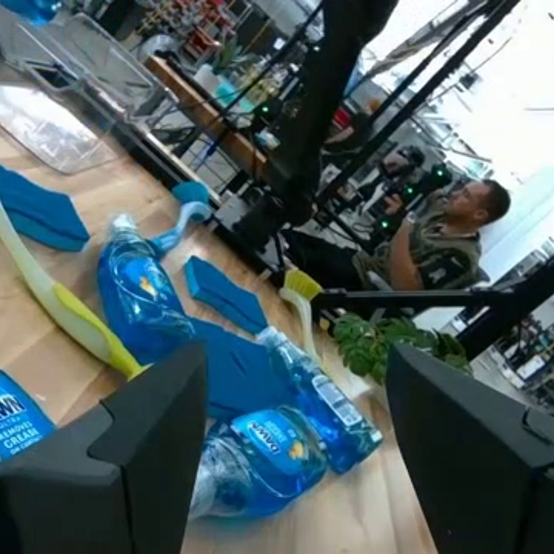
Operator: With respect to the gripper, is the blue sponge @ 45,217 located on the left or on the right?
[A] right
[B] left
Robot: B
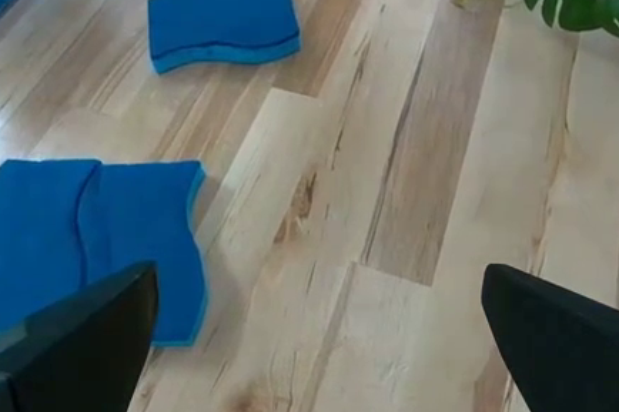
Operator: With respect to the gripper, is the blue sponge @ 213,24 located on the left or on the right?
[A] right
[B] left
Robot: B
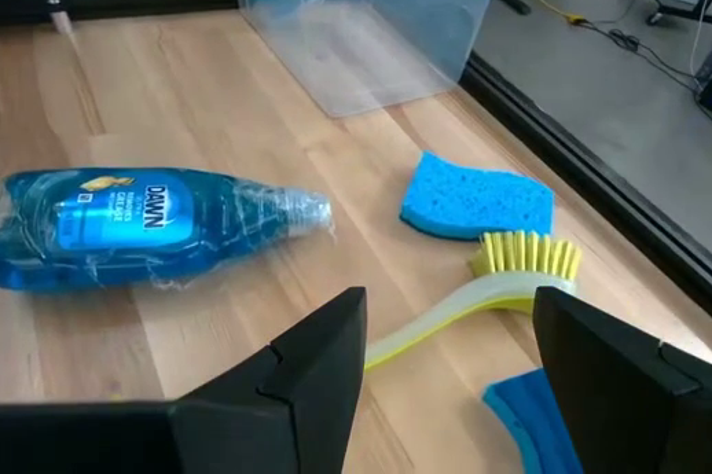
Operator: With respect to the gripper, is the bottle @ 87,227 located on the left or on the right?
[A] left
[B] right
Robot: A
